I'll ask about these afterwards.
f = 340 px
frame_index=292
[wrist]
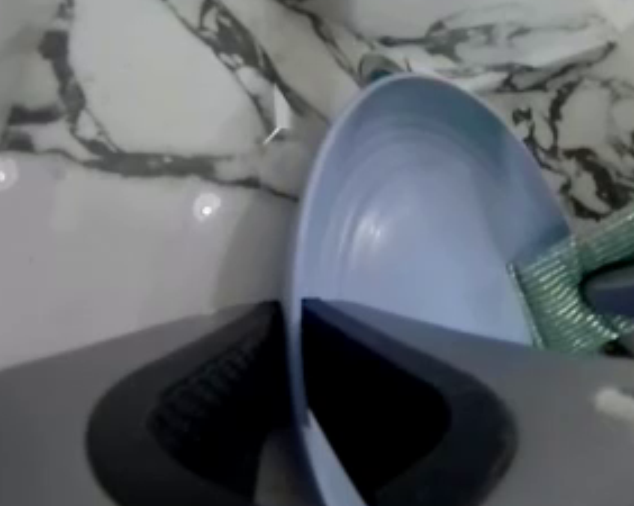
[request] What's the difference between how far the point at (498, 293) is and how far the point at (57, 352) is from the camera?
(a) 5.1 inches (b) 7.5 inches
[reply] (a) 5.1 inches
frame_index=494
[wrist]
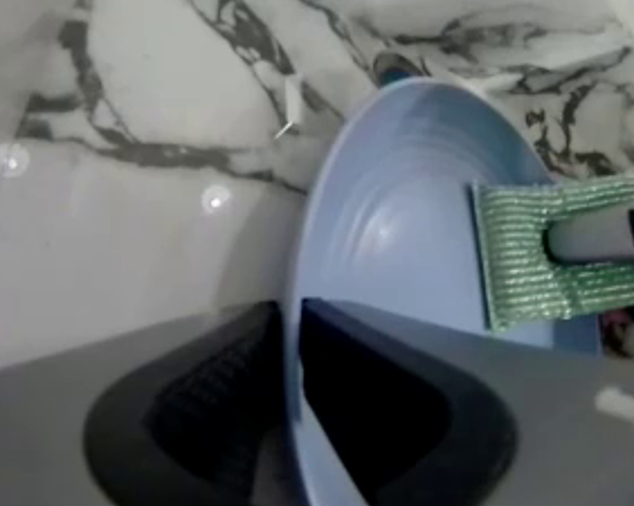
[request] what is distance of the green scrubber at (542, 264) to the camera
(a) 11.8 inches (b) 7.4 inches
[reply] (b) 7.4 inches
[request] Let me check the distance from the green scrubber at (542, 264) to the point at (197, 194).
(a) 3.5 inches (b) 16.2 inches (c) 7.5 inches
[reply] (c) 7.5 inches
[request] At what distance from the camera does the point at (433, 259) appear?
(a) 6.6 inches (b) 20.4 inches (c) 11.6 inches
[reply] (a) 6.6 inches
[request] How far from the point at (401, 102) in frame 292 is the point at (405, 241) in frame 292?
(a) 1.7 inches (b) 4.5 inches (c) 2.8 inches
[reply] (c) 2.8 inches
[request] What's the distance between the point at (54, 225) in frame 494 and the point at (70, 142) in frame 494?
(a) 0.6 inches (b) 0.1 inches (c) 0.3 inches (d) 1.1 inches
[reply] (d) 1.1 inches
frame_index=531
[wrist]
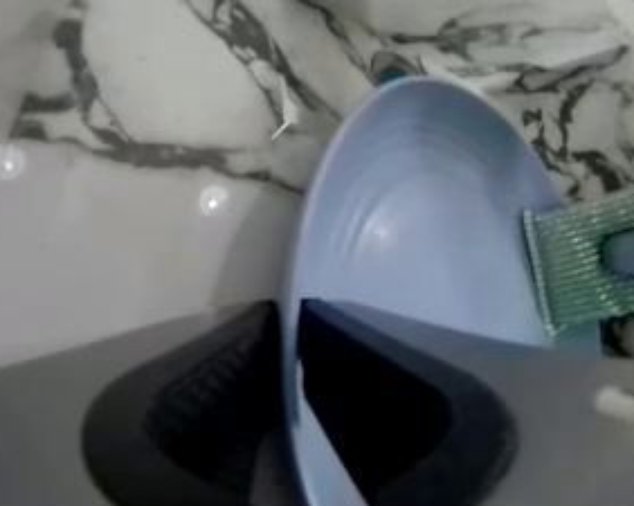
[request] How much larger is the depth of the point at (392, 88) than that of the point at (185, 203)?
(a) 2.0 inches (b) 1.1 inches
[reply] (b) 1.1 inches
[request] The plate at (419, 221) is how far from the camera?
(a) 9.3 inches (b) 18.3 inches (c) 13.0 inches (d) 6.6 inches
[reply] (d) 6.6 inches
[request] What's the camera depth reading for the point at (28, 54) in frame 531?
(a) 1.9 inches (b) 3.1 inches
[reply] (b) 3.1 inches
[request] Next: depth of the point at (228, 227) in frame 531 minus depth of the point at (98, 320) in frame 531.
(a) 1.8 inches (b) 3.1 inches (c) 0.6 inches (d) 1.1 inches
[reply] (d) 1.1 inches
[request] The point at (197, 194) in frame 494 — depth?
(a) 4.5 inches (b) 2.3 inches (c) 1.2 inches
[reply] (a) 4.5 inches
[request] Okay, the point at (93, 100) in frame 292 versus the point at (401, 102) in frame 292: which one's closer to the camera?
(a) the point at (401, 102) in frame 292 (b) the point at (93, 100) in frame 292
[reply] (b) the point at (93, 100) in frame 292
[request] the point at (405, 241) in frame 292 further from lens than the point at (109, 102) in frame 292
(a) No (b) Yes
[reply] (b) Yes
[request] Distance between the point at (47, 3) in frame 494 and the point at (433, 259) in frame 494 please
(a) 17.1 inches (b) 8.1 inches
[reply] (b) 8.1 inches
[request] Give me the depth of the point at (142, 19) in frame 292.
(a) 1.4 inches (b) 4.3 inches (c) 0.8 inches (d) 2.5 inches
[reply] (b) 4.3 inches
